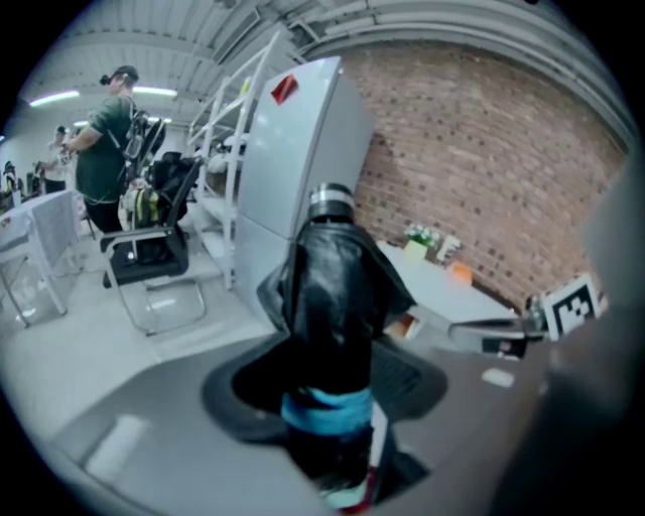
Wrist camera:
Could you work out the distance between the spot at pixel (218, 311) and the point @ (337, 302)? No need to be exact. Going straight from the spot at pixel (218, 311) to the point @ (337, 302) covers 1.19 m.
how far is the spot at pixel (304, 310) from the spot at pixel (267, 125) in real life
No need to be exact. Between the spot at pixel (267, 125) and the spot at pixel (304, 310), the distance is 0.90 m.
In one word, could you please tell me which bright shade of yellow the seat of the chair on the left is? Black
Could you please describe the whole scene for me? This is a wide, round-edged view of an indoor room with a brick wall, a tall pale refrigerator and white shelving. A dark, shiny object with a metallic top and a blue band stands in the foreground. On the left are a chair, a table with a light cloth, and a person in a cap, with others farther back.
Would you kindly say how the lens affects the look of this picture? Strong fisheye distortion with dark corners
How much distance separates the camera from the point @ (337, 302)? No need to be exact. The camera is separated from the point @ (337, 302) by 0.08 m.
